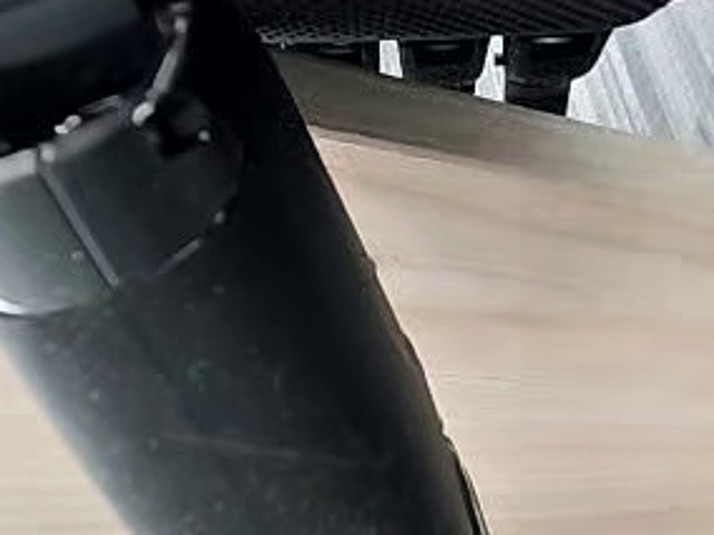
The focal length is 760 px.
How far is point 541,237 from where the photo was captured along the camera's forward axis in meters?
0.11

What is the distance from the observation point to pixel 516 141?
10.2 cm

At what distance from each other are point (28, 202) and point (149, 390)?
0.70 inches

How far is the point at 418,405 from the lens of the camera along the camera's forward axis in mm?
75

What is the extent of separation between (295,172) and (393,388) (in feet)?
0.07

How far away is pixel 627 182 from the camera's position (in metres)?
0.11

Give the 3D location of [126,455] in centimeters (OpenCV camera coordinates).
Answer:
(-1.9, 1.6, 6.4)

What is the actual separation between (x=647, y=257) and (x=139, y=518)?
8.7 cm

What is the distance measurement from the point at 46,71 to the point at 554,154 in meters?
0.07

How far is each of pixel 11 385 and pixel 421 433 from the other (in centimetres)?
8.4

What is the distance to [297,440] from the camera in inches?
2.61

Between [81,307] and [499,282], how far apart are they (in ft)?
0.26

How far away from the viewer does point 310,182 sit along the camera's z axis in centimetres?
6.4

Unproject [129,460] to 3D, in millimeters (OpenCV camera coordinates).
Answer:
(-19, 16, 65)

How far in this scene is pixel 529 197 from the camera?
104 millimetres

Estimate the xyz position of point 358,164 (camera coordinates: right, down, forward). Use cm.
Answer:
(0.0, -1.3, 9.6)

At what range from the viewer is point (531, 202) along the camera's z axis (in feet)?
0.34

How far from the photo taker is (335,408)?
67 millimetres
